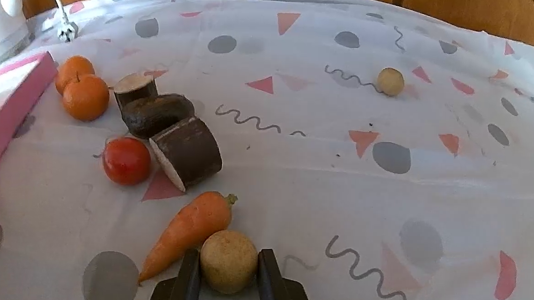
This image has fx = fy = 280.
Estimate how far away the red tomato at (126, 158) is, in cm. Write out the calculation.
Real size ≈ 3.0 cm
Edges: (122, 136), (131, 186)
Apparent size = √((131 - 122)² + (186 - 136)²) = 51 px
Depth = focal length · real size / apparent size = 280 · 3.0 / 51 = 16.5 cm
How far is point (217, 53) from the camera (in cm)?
26.3
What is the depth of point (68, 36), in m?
0.338
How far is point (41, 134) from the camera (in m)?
0.198
